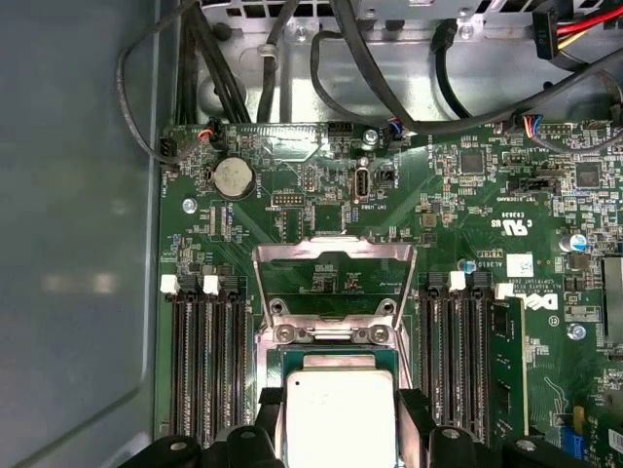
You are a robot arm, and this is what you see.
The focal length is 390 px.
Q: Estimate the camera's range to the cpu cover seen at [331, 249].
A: approximately 14.3 cm
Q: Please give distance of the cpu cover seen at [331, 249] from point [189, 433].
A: approximately 12.5 cm
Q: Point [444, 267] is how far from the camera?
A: approximately 19.4 cm
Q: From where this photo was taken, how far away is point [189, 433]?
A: approximately 19.1 cm
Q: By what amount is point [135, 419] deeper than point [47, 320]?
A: approximately 5.6 cm
